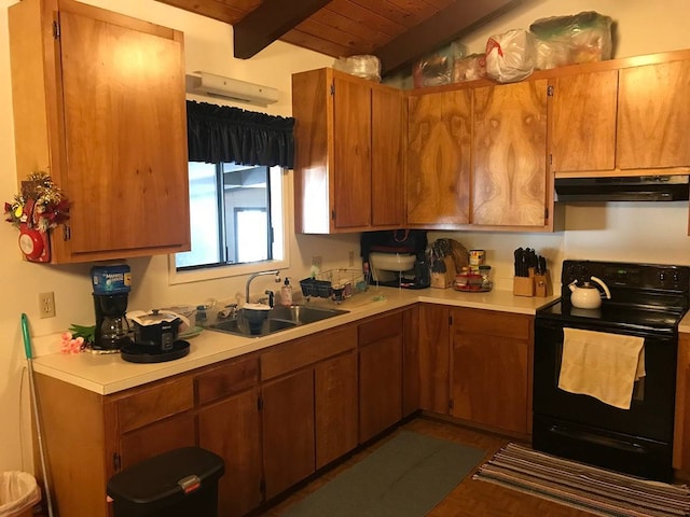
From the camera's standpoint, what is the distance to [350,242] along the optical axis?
4.24m

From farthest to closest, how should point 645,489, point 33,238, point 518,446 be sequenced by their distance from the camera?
1. point 518,446
2. point 645,489
3. point 33,238

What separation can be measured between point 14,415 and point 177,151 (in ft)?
4.29

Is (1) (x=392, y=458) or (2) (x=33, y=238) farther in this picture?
(1) (x=392, y=458)

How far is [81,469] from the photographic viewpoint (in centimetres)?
223

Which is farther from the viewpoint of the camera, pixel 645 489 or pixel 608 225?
pixel 608 225

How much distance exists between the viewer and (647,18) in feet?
11.3

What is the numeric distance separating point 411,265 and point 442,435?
118cm

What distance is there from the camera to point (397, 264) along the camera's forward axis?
4098mm

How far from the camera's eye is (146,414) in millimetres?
2209

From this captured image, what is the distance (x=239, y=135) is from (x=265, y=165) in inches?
10.8

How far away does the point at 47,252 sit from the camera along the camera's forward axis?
2229mm

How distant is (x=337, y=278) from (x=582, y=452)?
1.88 metres

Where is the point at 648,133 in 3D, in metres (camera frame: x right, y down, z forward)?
(1.67, -0.69, 3.17)

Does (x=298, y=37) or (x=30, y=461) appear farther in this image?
(x=298, y=37)

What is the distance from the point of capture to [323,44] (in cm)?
378

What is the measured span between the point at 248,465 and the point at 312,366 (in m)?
0.59

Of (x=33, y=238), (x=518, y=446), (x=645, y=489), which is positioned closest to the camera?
(x=33, y=238)

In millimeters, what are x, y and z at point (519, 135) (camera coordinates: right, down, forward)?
(1082, -767, 3582)

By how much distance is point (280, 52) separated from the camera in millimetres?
3551

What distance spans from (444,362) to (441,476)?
2.74 ft

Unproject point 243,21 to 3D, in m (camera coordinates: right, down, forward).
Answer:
(-0.56, -1.31, 3.17)

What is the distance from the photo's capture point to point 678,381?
9.70 feet
